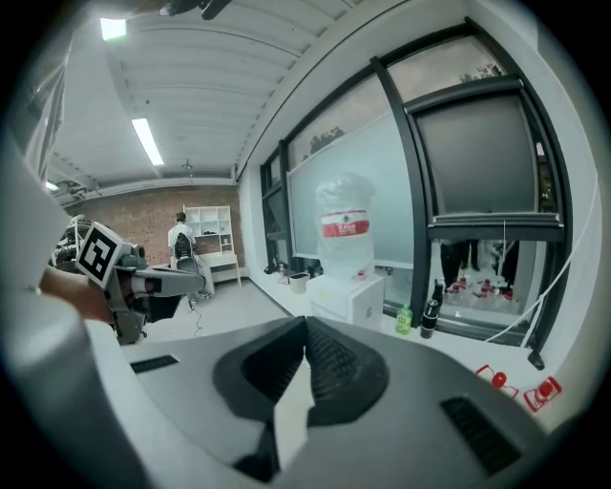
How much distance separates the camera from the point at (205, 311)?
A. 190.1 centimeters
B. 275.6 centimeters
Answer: A.
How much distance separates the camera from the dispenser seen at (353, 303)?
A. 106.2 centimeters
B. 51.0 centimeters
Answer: B.
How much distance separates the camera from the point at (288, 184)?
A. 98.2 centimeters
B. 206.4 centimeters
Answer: B.
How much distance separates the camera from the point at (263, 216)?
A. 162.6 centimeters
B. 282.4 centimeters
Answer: B.
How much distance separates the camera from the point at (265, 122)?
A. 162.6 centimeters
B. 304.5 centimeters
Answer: A.
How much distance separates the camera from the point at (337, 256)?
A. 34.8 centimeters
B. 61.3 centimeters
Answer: B.
